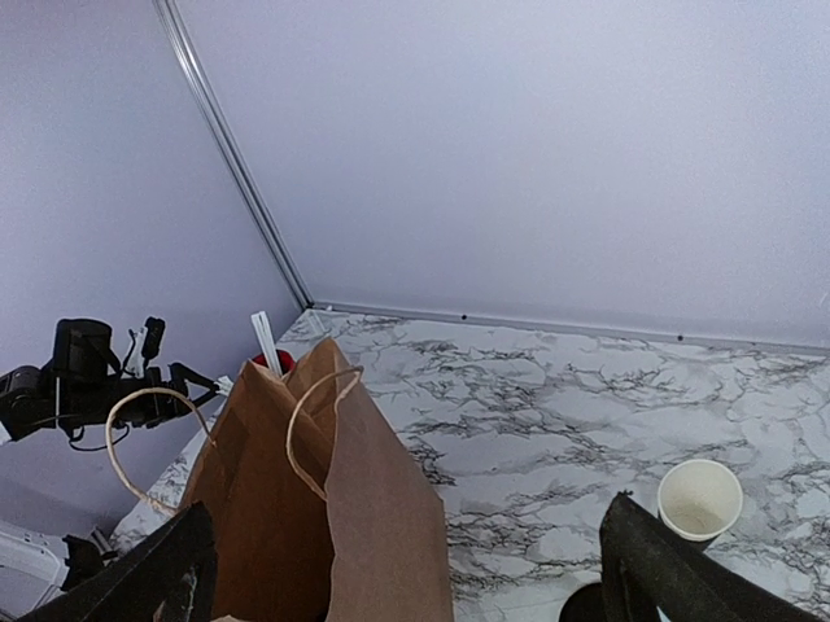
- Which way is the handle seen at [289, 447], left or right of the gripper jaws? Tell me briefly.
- Left!
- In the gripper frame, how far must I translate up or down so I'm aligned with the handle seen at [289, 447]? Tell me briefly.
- The gripper should go 0.195 metres down.
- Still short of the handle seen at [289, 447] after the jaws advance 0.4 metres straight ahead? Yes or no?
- no
